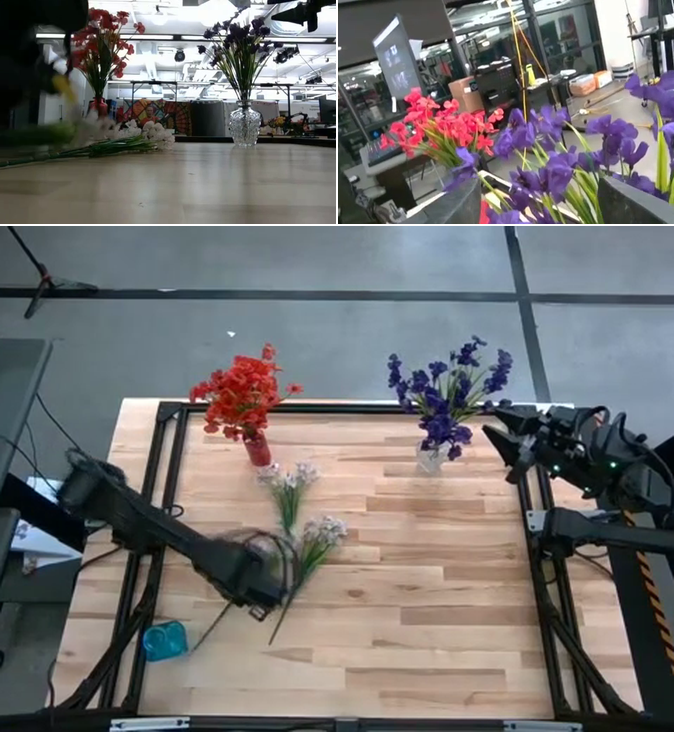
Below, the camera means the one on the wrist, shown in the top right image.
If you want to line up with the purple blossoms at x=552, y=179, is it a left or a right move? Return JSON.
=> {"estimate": "right"}
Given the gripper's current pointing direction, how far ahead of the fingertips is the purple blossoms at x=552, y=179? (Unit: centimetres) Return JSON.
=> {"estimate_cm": 8.7}
